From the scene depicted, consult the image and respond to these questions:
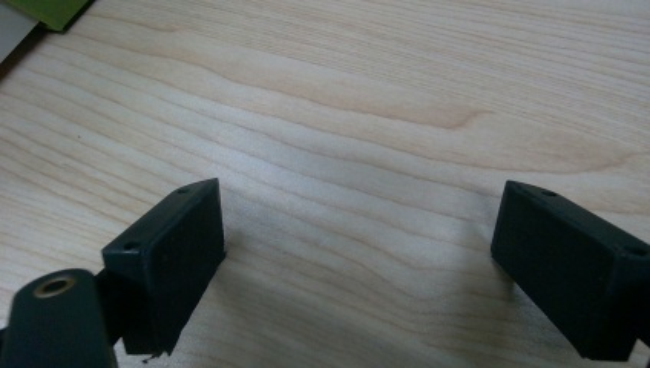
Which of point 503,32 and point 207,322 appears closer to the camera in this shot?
point 207,322

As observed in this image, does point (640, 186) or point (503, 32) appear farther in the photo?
point (503, 32)

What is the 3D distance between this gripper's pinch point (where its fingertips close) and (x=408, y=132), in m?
0.035

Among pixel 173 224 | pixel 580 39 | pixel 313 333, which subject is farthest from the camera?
pixel 580 39

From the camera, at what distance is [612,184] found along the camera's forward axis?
0.109 m

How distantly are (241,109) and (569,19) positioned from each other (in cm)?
14.8

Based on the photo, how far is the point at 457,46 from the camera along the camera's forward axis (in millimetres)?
139

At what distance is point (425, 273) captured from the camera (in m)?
0.096

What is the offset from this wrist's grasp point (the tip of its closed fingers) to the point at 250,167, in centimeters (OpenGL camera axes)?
(-3.4, 1.4, -0.1)

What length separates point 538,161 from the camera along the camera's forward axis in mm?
113

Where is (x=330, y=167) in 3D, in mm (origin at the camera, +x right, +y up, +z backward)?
(2, 6, -113)

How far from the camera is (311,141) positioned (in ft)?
0.385

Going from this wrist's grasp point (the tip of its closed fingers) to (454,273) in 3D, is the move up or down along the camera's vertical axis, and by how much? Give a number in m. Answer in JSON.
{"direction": "down", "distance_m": 0.017}

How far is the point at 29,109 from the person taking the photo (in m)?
0.126

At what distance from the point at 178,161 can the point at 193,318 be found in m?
0.052

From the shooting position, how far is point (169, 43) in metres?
0.142

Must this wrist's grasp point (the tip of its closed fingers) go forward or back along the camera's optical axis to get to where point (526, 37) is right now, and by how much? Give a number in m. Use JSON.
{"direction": "forward", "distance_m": 0.029}

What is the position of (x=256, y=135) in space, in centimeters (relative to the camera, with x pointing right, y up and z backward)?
(-2.4, 1.8, -11.9)

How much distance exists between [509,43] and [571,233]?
10.6 cm

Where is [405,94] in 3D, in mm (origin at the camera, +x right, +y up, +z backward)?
(31, 35, -127)

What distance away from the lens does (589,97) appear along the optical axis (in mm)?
126

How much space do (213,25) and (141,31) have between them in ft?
0.104

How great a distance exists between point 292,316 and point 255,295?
1.2cm

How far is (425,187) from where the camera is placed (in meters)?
0.109

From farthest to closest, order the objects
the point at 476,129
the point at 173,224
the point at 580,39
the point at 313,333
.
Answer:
the point at 580,39, the point at 476,129, the point at 313,333, the point at 173,224

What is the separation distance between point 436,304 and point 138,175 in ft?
0.337
